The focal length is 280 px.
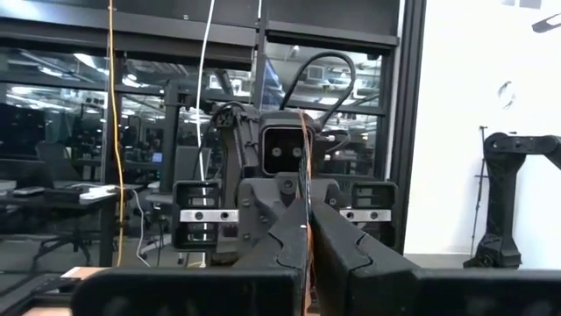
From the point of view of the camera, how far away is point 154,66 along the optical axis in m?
3.065

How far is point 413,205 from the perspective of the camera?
290.6 centimetres

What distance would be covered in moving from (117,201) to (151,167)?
102.8cm

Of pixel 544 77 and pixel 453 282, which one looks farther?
pixel 544 77

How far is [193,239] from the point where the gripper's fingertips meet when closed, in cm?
14.6

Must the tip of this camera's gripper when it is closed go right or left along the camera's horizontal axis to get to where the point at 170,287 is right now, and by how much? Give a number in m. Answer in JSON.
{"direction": "left", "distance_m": 0.024}

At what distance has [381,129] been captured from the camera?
11.016 ft

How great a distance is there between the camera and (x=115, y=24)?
2.764 metres

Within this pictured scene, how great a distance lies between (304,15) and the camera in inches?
122.68

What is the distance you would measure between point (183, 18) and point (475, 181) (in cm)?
340.5

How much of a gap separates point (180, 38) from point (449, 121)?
2.858m

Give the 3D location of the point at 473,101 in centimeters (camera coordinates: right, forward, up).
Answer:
(185.8, 274.3, 57.6)

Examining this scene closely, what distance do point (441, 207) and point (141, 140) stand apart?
3218 millimetres

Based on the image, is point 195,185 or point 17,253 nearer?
point 195,185

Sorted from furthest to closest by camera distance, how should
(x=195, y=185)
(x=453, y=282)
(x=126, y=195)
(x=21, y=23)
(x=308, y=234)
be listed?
(x=21, y=23) → (x=126, y=195) → (x=195, y=185) → (x=308, y=234) → (x=453, y=282)

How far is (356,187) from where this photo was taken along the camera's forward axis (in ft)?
0.811

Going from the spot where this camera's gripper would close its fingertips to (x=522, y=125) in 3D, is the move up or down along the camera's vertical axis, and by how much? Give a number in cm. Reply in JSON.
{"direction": "up", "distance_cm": 32.0}

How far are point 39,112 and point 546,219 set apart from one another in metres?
4.745

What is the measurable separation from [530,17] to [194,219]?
3.591 m

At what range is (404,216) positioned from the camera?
0.616m

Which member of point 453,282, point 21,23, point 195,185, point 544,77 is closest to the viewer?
point 453,282

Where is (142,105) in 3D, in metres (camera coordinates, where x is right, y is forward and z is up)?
(-1.510, 3.028, 0.587)

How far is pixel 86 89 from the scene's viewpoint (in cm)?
291.6

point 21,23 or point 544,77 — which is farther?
point 21,23

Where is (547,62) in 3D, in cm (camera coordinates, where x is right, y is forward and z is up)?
(219.8, 234.1, 81.3)

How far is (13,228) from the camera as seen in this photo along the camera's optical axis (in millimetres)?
2692

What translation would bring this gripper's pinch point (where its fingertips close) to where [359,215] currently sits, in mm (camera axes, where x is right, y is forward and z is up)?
(53, 126, -27)
